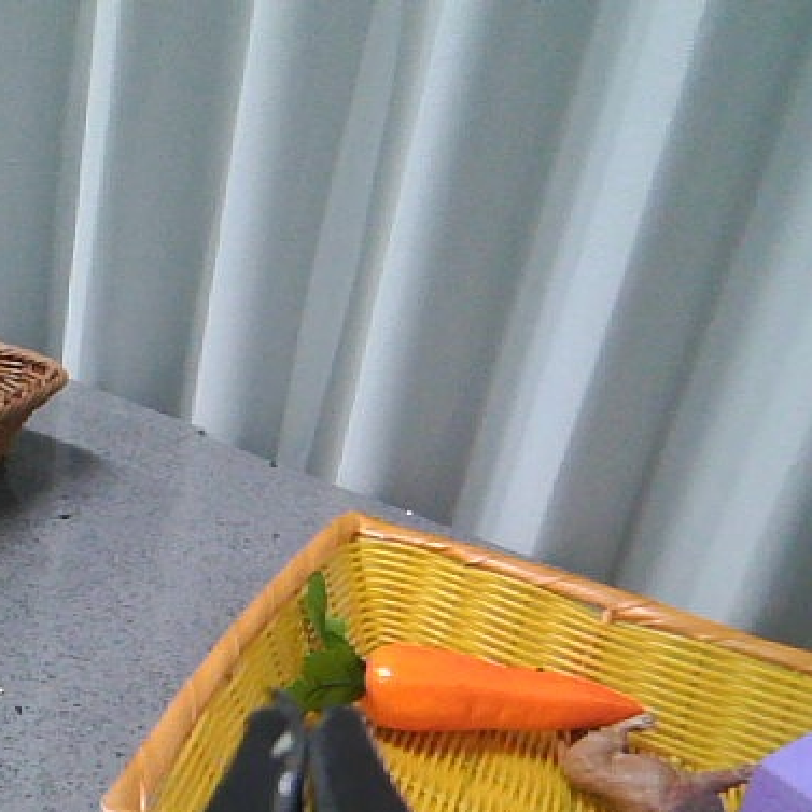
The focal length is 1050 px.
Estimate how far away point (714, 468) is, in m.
0.70
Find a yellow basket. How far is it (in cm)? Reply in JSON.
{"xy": [731, 694], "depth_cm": 53.1}
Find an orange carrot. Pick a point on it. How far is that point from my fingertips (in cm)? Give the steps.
Where the fingertips would meet: at (312, 780), depth ≈ 11.7 cm
Orange carrot: at (418, 688), depth ≈ 49.5 cm
Ahead = object depth - fingertip depth = 49.5 - 11.7 = 37.8 cm
Right of the fingertips ≈ 5.2 cm
Down from the fingertips ≈ 5.9 cm
Distance = √(ahead² + right² + down²) = √(37.8² + 5.2² + 5.9²) = 38.6 cm
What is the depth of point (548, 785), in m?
0.50
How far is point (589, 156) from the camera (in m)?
0.67
